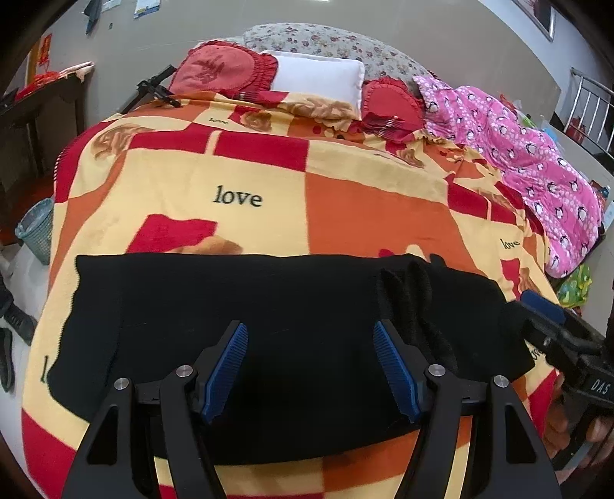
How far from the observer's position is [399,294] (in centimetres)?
16.5

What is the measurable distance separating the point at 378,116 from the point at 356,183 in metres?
0.586

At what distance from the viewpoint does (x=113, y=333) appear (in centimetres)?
10.5

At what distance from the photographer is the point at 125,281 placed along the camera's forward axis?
127 millimetres

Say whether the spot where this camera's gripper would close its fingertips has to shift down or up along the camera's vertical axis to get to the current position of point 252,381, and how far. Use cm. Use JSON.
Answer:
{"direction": "down", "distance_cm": 3.1}

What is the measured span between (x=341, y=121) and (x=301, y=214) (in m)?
0.583

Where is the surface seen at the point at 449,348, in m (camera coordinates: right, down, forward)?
(0.100, 0.062, 0.143)

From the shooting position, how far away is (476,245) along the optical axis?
0.316 meters

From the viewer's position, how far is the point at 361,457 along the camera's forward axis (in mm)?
113

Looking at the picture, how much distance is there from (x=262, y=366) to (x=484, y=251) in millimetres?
372

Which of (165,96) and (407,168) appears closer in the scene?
(407,168)

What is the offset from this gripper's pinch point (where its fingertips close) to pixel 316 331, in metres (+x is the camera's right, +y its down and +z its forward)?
(0.003, 0.008, 0.014)

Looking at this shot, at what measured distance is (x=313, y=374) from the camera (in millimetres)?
126

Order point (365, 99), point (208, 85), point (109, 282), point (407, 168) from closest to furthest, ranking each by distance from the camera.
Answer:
1. point (109, 282)
2. point (407, 168)
3. point (208, 85)
4. point (365, 99)

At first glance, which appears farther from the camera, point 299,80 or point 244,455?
point 299,80

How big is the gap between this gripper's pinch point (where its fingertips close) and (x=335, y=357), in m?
0.027

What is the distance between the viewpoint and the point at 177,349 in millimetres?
117

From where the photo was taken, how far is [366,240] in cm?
25.6

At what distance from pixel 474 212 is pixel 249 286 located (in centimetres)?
41.9

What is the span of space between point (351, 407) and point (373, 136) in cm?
81.7

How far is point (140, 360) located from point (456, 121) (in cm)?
125.2

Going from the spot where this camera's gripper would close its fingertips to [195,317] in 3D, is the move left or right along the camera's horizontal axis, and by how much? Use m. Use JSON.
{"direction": "left", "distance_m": 0.072}

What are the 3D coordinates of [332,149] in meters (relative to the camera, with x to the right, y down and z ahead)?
(0.029, -0.153, 0.293)

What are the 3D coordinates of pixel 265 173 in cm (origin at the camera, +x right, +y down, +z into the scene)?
(-5.5, -10.8, 26.8)

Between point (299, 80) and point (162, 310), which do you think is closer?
point (162, 310)

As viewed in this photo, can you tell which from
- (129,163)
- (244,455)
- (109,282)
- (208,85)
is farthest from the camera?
(208,85)

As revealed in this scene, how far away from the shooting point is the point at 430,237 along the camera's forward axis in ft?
0.953
